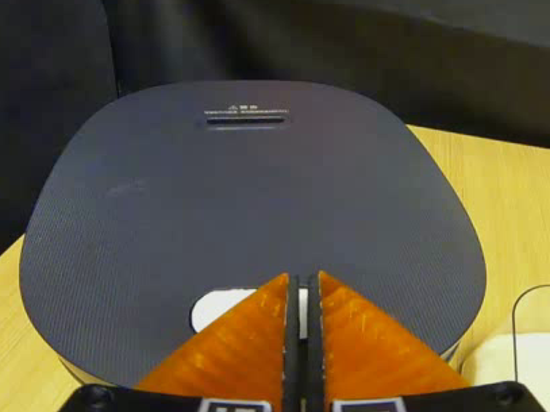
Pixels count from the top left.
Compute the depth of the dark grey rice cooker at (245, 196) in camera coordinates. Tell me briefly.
Estimated at 192 mm.
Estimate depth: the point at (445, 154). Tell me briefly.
The point at (445, 154) sits about 539 mm away.
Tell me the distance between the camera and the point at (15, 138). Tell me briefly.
Somewhere near 738 mm.
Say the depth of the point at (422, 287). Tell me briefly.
It's 154 mm away.
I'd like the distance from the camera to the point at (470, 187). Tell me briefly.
About 483 mm.
